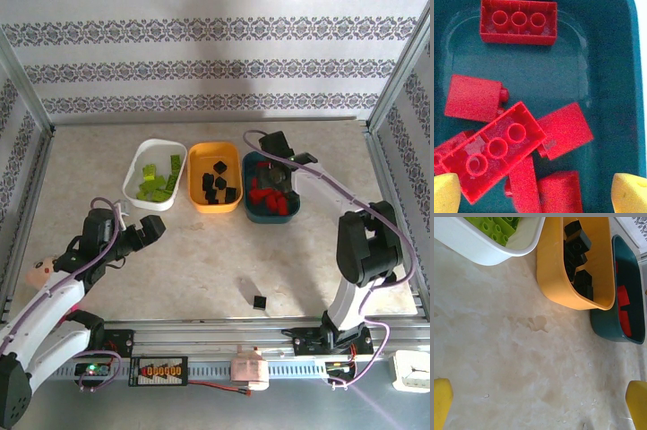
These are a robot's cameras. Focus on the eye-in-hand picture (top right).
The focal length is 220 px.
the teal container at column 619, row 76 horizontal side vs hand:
right
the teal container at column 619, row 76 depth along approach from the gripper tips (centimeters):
8.3
